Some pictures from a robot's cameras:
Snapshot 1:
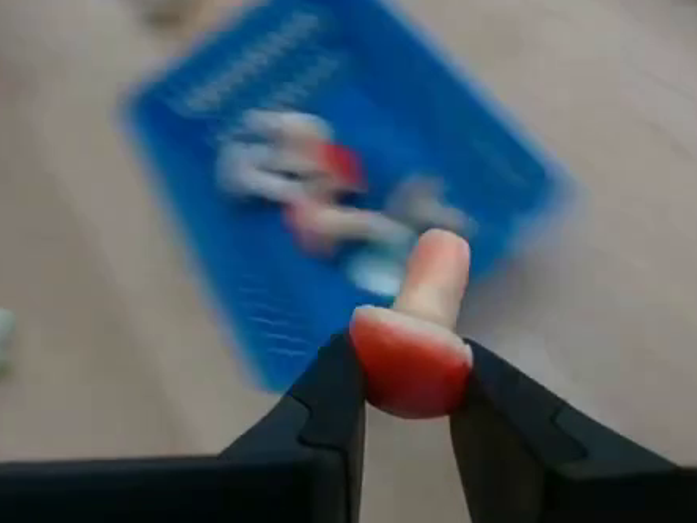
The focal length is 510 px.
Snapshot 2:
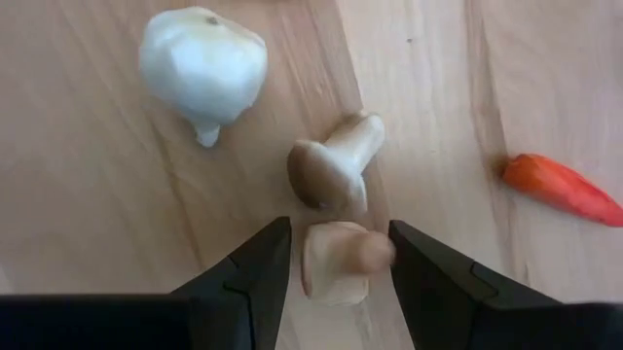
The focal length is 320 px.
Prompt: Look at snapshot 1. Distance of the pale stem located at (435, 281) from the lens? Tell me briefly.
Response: The pale stem located at (435, 281) sits about 10.0 cm away.

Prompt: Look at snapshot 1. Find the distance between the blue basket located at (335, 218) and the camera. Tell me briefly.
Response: About 21.2 cm.

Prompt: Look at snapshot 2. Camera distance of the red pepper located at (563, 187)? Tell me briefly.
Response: I'd say 10.4 cm.

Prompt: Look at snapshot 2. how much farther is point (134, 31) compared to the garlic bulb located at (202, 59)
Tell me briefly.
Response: Around 2.2 cm, I think.

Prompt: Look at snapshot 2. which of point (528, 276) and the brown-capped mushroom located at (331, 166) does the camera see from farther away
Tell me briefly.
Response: Point (528, 276) is the more distant one.

